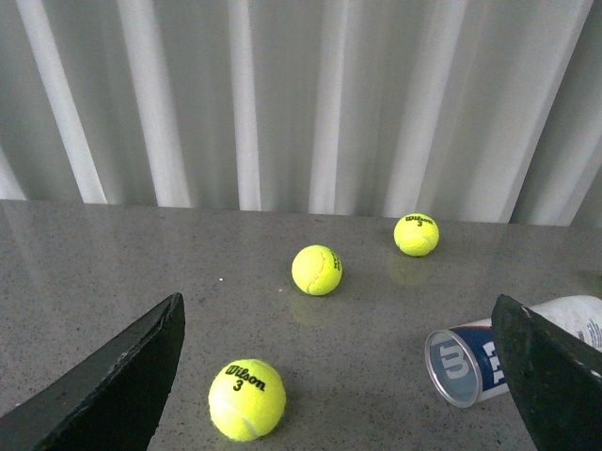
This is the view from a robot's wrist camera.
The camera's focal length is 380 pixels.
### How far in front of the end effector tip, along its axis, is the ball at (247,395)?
126 mm

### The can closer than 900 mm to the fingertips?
yes

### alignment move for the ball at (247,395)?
53 mm to the left / 207 mm down

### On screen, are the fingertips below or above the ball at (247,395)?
above

